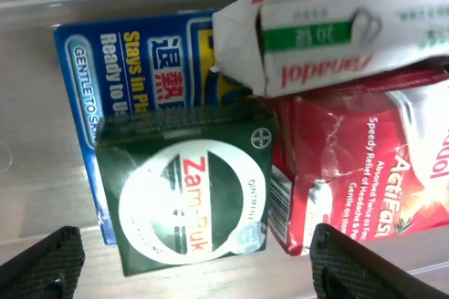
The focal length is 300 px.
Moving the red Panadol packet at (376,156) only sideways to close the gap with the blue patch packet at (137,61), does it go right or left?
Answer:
Left
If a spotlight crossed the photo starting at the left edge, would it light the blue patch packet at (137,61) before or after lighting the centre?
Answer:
Before
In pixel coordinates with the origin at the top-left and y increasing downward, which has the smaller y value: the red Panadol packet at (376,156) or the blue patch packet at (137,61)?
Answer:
The blue patch packet
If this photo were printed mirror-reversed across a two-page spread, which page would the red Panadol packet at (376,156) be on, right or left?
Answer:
Left
